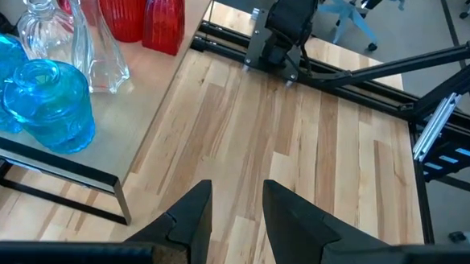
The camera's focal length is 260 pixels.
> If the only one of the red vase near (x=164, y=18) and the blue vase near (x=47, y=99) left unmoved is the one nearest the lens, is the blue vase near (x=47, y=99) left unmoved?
yes
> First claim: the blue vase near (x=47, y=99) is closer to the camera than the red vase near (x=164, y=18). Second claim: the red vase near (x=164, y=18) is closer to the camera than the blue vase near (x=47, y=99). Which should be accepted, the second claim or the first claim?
the first claim
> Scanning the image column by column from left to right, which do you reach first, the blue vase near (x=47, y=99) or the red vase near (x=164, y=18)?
the blue vase
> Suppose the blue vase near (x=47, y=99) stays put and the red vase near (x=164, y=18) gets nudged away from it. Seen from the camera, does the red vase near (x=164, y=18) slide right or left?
right
